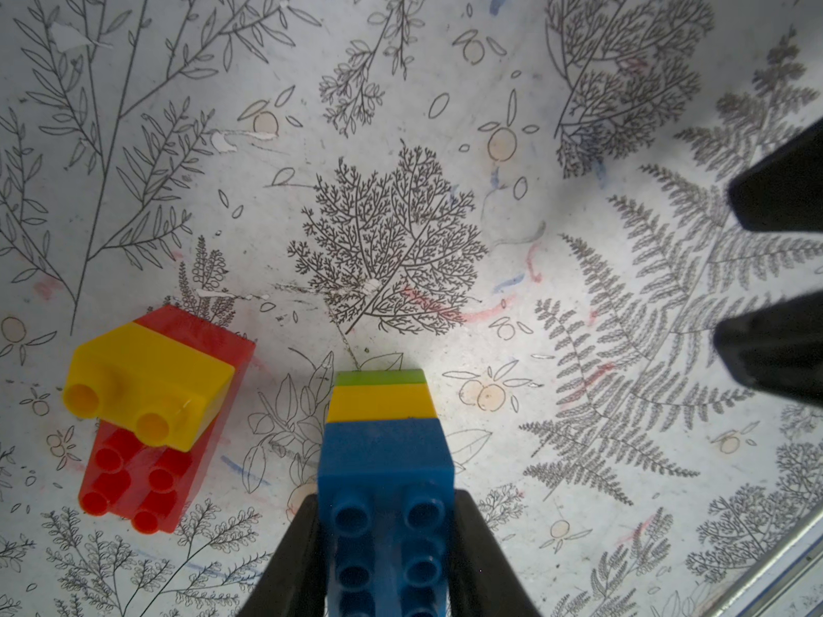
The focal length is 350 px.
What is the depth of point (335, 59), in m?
0.101
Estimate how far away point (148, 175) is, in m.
0.106
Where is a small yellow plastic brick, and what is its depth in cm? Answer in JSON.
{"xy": [144, 382], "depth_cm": 8.2}
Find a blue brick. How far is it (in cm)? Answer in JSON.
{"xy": [384, 468], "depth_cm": 7.9}
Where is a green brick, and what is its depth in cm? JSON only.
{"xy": [346, 378], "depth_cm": 12.1}
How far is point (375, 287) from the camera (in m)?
0.117
